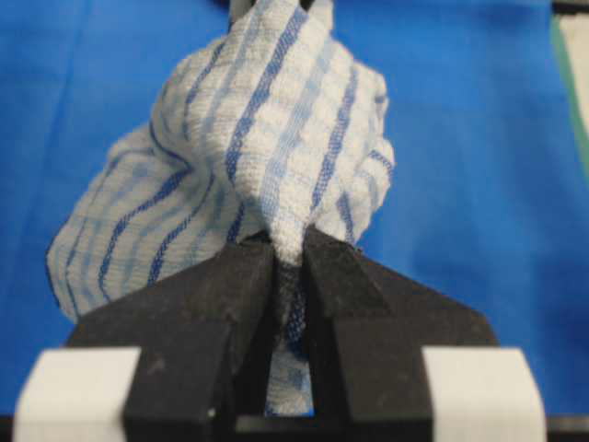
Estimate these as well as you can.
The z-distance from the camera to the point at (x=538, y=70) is 26 in.
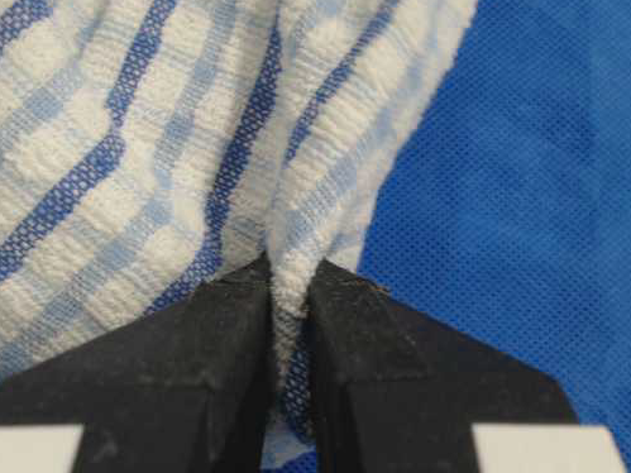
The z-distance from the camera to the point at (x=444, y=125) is 7 in.
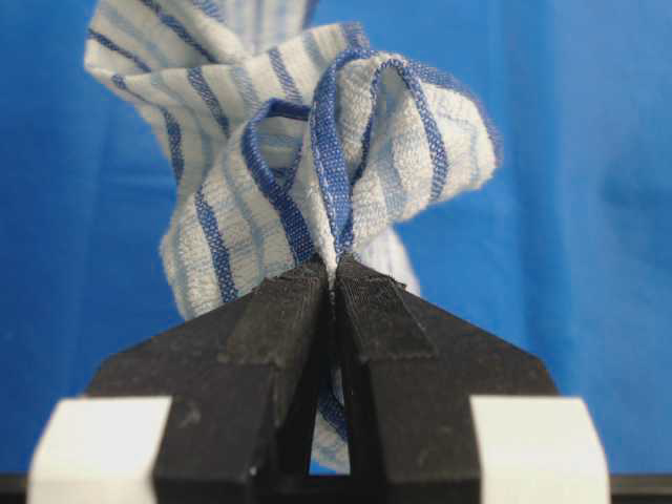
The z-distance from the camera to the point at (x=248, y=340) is 4 in.
